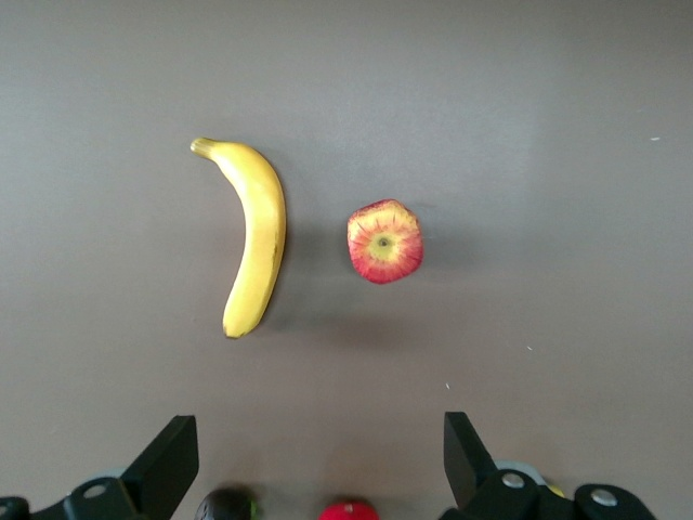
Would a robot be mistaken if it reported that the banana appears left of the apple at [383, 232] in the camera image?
No

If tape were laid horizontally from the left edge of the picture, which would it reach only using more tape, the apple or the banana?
The apple

